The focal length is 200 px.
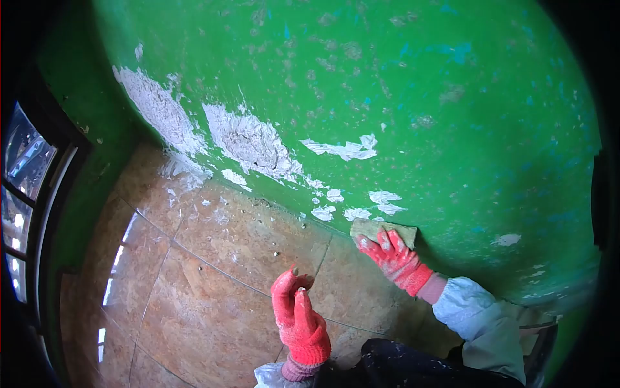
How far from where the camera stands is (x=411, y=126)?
0.18 meters

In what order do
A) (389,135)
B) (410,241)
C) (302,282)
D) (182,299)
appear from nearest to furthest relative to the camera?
1. (389,135)
2. (302,282)
3. (410,241)
4. (182,299)

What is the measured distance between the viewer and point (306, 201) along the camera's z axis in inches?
18.02

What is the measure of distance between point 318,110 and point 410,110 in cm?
10.6

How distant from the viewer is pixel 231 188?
545 mm

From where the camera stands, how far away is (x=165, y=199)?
49.9 centimetres

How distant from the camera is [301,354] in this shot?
0.21m

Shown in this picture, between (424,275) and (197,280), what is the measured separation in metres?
0.54

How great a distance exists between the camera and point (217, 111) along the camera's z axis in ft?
0.94

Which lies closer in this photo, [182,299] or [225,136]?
[225,136]

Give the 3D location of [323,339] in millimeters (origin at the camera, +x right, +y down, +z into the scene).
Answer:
(23, 180, 209)

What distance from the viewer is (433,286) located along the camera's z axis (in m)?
0.29

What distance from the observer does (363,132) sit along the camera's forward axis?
0.22 m

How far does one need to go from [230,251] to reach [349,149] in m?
0.40

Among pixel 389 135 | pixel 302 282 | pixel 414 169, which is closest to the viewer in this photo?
pixel 389 135

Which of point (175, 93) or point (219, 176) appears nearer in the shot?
point (175, 93)

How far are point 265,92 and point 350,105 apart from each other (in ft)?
0.35

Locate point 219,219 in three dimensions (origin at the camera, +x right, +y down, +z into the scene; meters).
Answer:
(-0.234, 0.052, 0.508)

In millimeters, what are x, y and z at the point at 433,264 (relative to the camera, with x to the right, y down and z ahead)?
(402, 203, 501)

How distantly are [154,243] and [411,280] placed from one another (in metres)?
0.66

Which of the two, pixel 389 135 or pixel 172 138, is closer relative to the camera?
pixel 389 135

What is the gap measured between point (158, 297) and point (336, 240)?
1.793 feet

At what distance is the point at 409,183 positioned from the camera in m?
0.26
